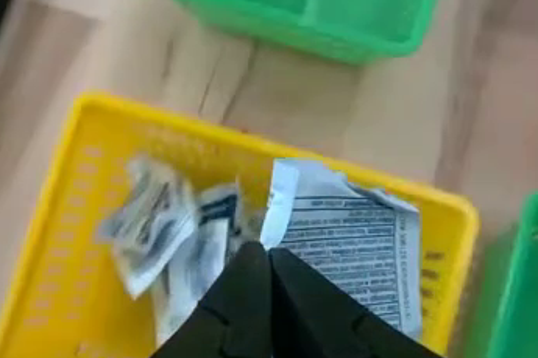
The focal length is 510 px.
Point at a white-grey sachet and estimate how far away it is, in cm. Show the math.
Pixel: (350, 246)
Edge pixels: (271, 184), (418, 276)
Span in pixels = √((418 − 271)² + (276 − 184)²) = 173 px
True span ≈ 4.5 cm
Distance = focal length × true span / span in pixels = 510 × 4.5 / 173 = 13.3 cm
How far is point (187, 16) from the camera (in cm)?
25.4
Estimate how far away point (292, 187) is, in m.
0.122
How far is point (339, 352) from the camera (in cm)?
6.4
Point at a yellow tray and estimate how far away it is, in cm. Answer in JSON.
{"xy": [75, 232], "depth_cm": 21.0}
